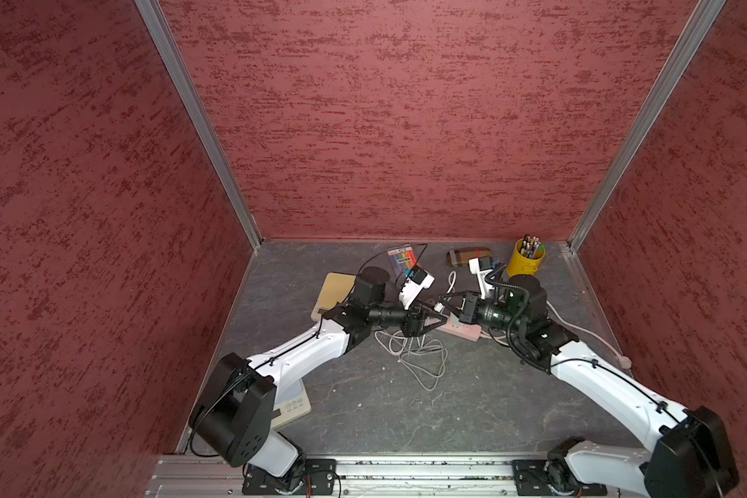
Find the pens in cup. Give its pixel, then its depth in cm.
(531, 246), 99.5 cm
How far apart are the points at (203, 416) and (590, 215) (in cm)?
122.1
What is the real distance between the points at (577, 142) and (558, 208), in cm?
24.9
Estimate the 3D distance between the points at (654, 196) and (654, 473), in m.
0.73
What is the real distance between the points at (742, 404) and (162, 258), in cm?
127.5
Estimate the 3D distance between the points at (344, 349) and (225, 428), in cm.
22.5
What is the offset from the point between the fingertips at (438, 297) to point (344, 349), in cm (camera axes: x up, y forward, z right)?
-8.7, -14.0, -19.1
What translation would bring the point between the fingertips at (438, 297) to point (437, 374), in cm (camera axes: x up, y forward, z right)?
-22.0, 14.2, 1.3
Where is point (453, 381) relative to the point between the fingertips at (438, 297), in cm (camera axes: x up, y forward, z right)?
-23.8, 14.4, 5.8
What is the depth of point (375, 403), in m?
0.87
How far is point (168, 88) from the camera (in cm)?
80.0
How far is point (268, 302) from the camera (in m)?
1.06
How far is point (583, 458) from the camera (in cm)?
60.7
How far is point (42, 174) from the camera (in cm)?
51.9
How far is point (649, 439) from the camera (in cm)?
44.0
